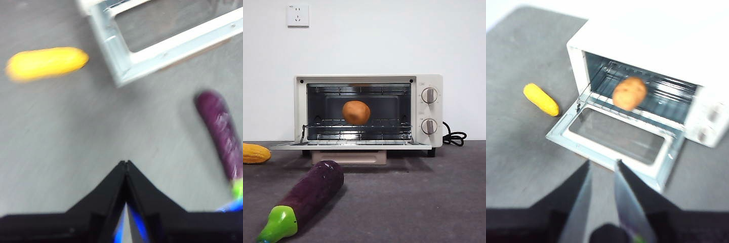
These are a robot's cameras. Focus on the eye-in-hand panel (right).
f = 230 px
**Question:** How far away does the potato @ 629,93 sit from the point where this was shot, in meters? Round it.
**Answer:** Maybe 0.48 meters.

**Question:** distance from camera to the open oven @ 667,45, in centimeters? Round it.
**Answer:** 45 centimeters or so.

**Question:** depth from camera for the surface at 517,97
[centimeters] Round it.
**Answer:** Estimated at 67 centimeters.

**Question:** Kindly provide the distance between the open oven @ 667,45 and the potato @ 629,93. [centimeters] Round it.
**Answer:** I'd say 12 centimeters.

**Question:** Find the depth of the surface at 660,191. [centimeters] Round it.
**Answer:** Depth: 49 centimeters.

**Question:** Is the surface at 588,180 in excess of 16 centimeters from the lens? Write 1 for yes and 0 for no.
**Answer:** 0

